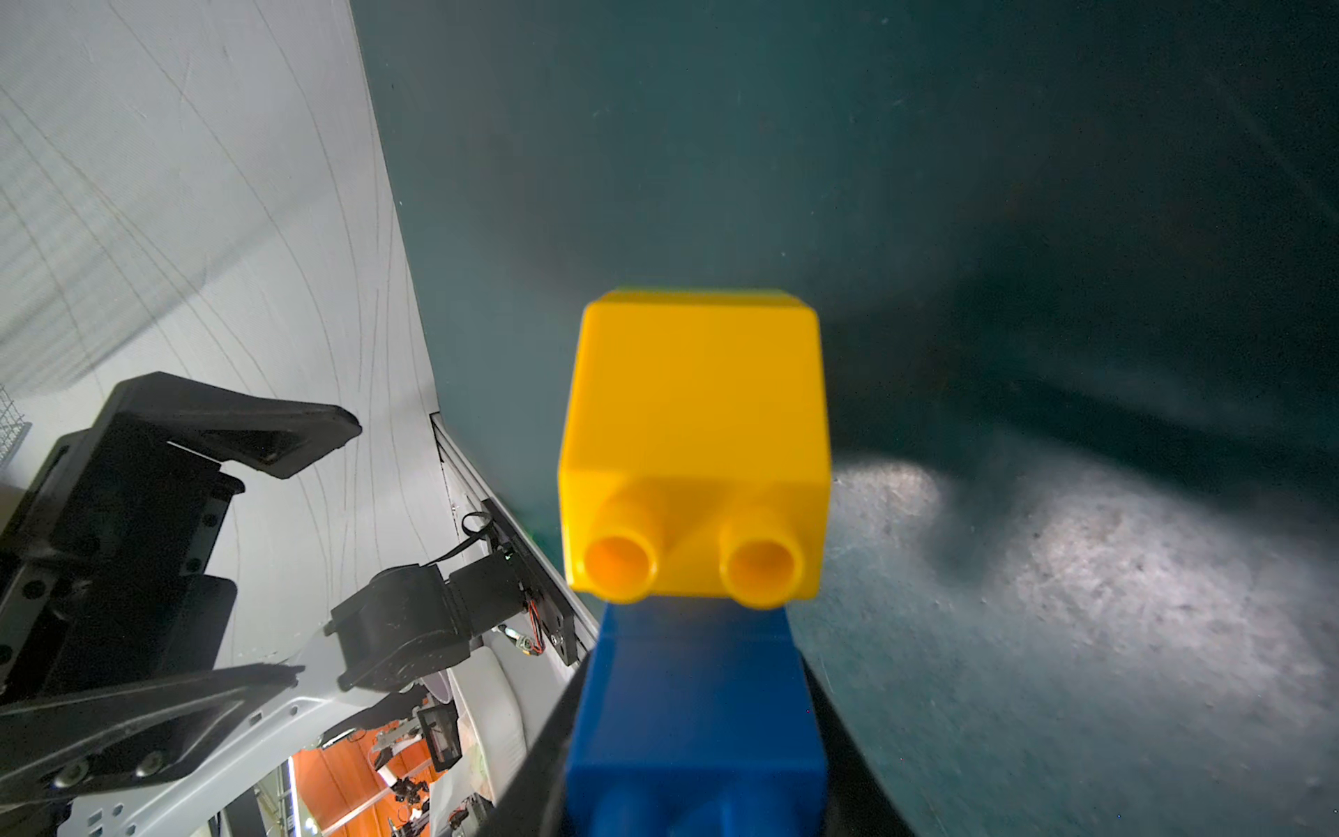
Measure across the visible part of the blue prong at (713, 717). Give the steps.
Actual span ≈ 3.3 cm
Endpoints: (577, 717), (815, 717)
Span in the image = 815 − 577 = 238 px
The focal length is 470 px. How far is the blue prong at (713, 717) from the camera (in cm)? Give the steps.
Distance = focal length × actual span ÷ span in the image = 470 × 3.3 ÷ 238 = 6.5 cm
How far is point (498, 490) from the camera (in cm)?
47.5
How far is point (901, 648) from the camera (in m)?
0.15
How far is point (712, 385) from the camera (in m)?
0.08
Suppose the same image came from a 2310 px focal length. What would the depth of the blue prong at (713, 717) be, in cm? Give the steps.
Distance = focal length × actual span ÷ span in the image = 2310 × 3.3 ÷ 238 = 32.0 cm
